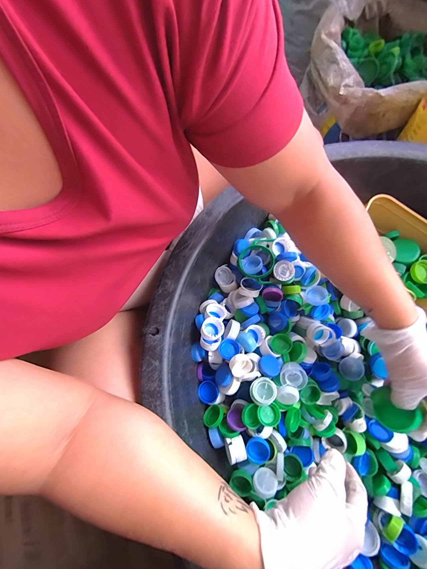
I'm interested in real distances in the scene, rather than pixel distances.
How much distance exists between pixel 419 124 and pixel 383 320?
433 millimetres

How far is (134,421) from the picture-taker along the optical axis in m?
0.23

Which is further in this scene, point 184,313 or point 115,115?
point 184,313

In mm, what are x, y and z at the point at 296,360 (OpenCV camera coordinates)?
(119, 110, 355)

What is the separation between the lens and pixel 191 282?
344 mm

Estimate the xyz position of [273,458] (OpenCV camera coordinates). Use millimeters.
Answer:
(84, 244, 345)

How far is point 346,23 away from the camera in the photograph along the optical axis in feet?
1.94

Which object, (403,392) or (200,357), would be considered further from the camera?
(200,357)

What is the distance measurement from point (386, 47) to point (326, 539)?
889 mm

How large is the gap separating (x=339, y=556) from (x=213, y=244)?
34.1cm

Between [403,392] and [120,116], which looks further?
[403,392]

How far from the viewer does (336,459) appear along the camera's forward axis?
0.840 ft

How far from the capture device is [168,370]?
0.957 feet

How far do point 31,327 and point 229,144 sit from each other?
0.22m

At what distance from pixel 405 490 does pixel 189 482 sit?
1.111ft

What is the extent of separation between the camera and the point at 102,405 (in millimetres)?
234

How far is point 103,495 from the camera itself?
19.3cm

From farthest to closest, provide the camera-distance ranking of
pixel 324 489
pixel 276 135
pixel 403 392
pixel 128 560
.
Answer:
pixel 128 560 → pixel 403 392 → pixel 324 489 → pixel 276 135

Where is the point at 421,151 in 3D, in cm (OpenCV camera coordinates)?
(31.4, -20.2, 37.3)

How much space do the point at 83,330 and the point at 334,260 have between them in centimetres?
28.3

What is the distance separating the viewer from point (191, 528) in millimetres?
193

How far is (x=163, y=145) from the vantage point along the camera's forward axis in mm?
181

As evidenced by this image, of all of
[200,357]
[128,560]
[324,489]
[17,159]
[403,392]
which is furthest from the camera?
[128,560]
